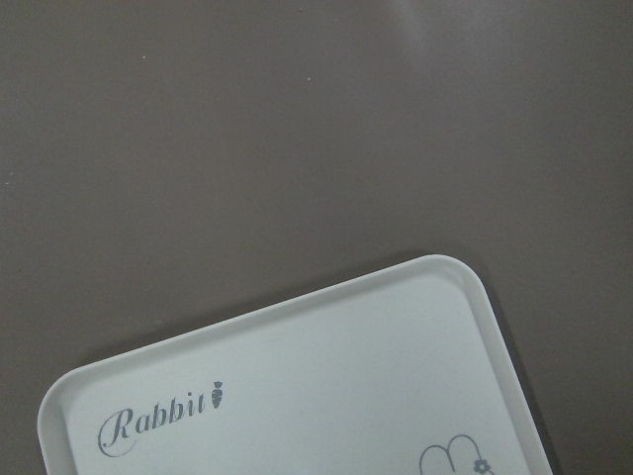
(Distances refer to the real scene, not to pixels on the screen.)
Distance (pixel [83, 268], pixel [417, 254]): 9.2 in.
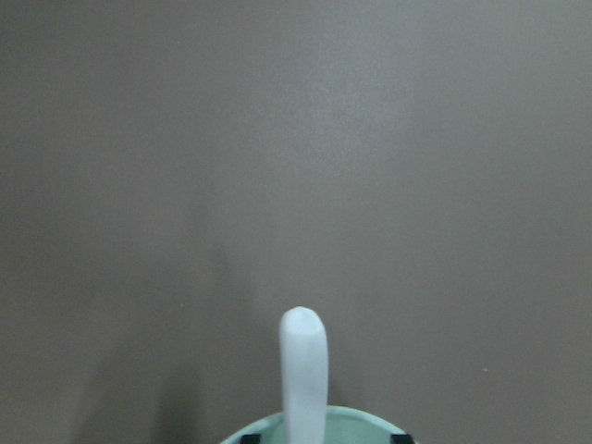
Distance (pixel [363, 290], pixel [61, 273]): 5.8 in.
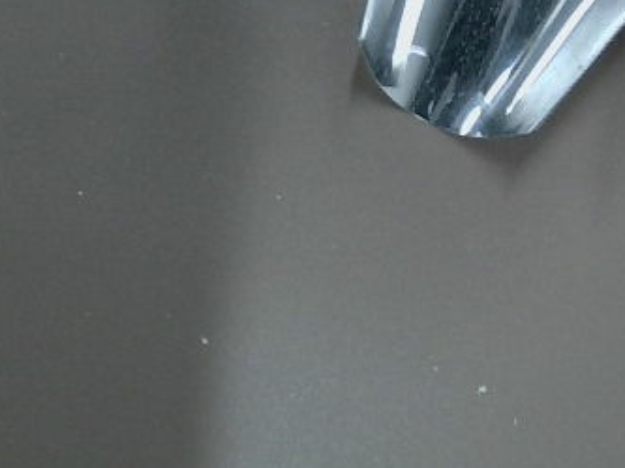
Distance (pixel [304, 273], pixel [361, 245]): 0.9 in.
